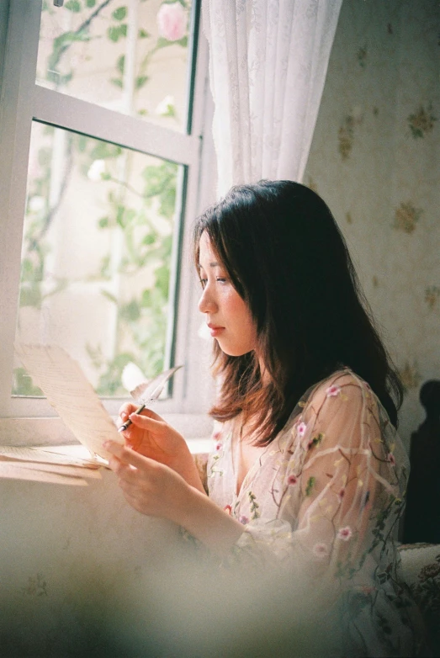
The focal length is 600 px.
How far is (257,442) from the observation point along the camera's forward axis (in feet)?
3.51

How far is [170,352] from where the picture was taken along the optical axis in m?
1.60

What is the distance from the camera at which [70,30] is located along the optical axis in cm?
133

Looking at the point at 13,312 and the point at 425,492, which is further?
the point at 425,492

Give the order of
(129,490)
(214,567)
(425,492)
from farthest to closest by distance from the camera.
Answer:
(425,492) → (214,567) → (129,490)

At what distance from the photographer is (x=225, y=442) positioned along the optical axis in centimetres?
121

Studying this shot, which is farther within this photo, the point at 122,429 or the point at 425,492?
the point at 425,492

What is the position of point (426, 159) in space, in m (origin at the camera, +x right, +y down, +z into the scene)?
(0.72, -0.59, 2.09)

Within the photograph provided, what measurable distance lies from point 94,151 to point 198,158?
31 cm

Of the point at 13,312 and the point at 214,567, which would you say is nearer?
the point at 214,567

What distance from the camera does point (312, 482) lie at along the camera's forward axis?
879 mm

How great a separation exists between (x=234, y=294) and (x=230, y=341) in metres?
0.09

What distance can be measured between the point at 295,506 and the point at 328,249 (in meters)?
0.43

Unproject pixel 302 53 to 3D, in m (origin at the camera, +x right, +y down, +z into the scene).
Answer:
(0.20, -0.68, 1.49)

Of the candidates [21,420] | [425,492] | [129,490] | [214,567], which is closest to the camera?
[129,490]

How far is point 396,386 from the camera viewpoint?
117cm

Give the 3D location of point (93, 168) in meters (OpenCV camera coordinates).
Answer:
(-0.30, -0.38, 1.41)

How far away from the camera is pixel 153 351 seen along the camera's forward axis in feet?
5.16

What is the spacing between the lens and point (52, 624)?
3.12ft

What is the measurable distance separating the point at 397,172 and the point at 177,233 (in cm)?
87

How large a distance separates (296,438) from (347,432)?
10cm

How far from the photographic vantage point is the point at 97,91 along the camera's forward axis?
55.2 inches

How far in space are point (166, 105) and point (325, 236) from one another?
739 mm
